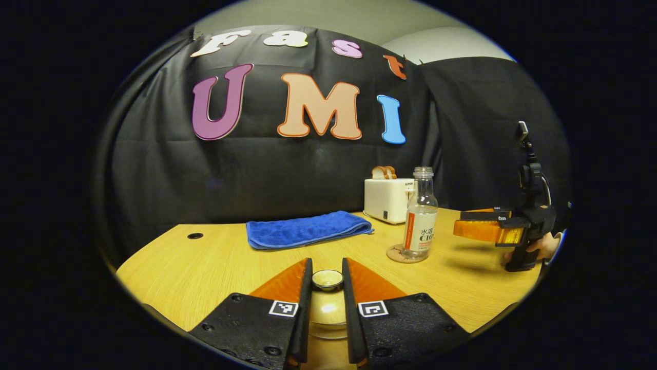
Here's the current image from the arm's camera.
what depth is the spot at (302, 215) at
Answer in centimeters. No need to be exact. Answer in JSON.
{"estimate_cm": 63}

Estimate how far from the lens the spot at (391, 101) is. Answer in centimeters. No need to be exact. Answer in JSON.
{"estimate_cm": 67}

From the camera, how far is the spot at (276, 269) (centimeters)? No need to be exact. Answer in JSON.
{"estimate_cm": 26}

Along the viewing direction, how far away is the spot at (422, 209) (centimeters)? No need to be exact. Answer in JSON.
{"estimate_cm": 25}

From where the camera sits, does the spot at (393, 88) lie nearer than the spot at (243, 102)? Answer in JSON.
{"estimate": false}

